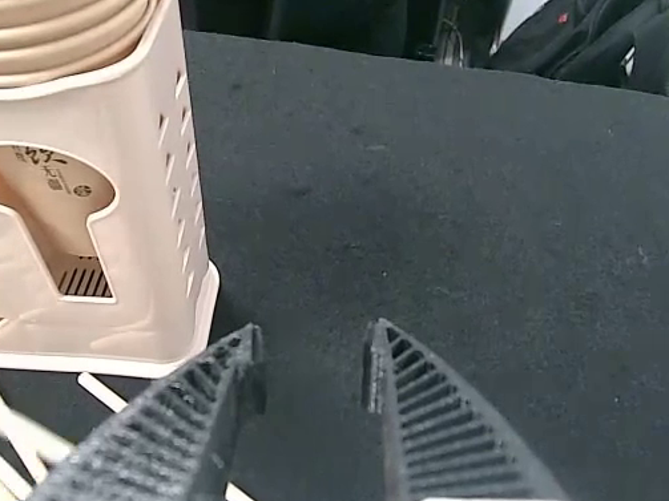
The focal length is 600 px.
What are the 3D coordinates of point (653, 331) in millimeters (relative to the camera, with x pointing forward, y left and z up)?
(292, -149, -38)

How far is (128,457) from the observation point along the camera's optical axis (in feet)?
0.298

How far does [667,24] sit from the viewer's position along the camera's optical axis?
0.832 m

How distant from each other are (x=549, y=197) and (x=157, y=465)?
0.977 feet

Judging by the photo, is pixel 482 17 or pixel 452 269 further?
pixel 482 17

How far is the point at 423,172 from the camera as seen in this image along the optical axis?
1.141 feet

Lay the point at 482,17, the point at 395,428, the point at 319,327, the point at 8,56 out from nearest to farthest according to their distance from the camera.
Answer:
the point at 395,428, the point at 8,56, the point at 319,327, the point at 482,17

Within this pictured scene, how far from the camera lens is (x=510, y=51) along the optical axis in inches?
40.82

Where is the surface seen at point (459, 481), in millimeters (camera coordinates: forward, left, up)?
(89, -18, -33)

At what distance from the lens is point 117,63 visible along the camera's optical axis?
0.160m

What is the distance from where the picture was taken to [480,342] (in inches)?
11.10

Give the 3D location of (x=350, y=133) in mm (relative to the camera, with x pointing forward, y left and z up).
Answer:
(364, -10, 71)

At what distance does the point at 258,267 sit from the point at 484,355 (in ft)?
0.376

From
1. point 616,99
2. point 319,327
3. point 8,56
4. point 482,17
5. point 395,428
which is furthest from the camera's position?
point 482,17

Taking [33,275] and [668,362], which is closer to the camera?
[33,275]

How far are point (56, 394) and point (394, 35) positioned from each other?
2.605 ft

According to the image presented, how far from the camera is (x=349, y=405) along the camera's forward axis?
0.850 feet

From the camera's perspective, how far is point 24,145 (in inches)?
6.47

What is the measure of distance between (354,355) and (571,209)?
0.501 feet

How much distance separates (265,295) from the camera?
0.954 ft

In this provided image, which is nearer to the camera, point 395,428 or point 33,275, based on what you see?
point 395,428

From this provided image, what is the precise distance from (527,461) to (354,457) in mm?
163

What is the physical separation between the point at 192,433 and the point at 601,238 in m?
0.283
